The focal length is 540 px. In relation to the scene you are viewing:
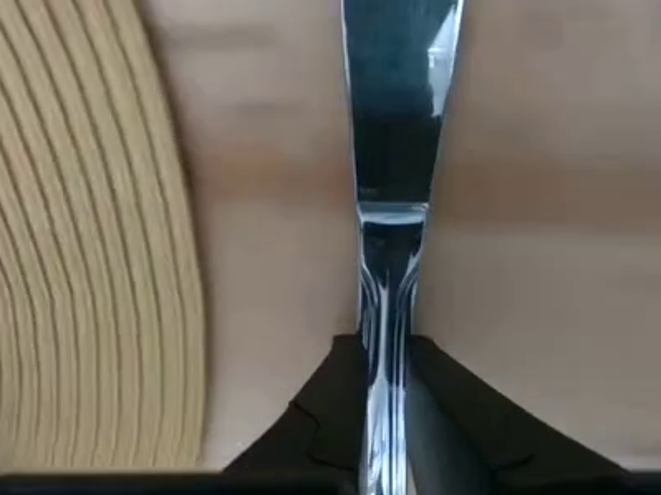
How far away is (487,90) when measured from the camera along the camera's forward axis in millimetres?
89

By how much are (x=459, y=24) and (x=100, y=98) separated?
0.06 m

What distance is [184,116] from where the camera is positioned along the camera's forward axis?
0.10 meters

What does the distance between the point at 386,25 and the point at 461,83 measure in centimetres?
1.5

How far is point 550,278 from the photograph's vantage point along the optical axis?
100 millimetres

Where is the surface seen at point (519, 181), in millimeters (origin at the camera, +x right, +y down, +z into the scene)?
(33, -12, 94)

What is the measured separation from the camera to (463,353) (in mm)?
109

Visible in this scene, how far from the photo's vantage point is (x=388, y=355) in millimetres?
105

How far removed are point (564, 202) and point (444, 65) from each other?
0.03m

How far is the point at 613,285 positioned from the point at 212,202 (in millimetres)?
77

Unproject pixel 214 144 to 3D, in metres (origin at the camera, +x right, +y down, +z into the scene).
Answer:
(-0.021, -0.019, 0.099)

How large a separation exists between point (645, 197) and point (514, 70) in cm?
3.2

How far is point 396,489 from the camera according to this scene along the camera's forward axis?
11.2 cm

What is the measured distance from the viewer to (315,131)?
95mm

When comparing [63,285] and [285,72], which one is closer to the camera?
[285,72]

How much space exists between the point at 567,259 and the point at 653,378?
0.03 meters

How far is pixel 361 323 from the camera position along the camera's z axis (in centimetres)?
10.7

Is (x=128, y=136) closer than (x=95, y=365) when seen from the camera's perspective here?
Yes

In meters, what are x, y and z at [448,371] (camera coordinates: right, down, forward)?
(0.019, 0.020, 0.085)

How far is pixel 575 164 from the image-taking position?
92mm

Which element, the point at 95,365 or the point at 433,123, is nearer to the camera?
the point at 433,123
